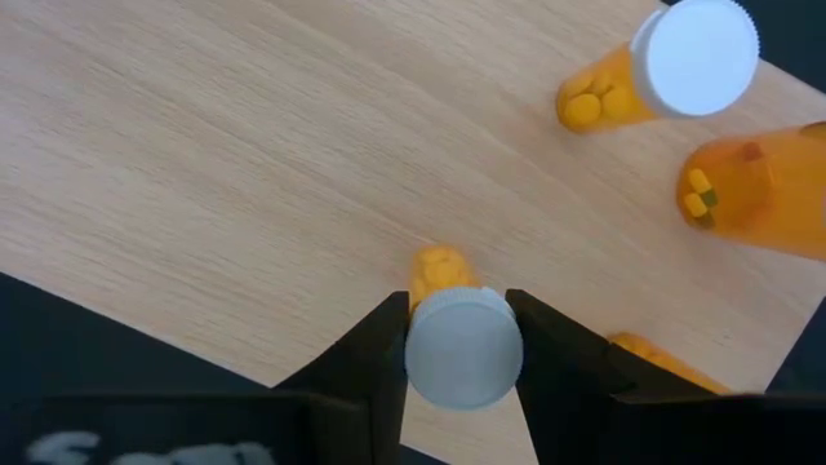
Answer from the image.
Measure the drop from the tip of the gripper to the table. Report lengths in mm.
Approximately 52 mm

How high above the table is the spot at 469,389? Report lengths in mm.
Approximately 72 mm

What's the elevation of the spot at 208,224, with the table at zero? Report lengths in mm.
Approximately 0 mm

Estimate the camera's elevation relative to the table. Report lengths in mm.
Approximately 157 mm

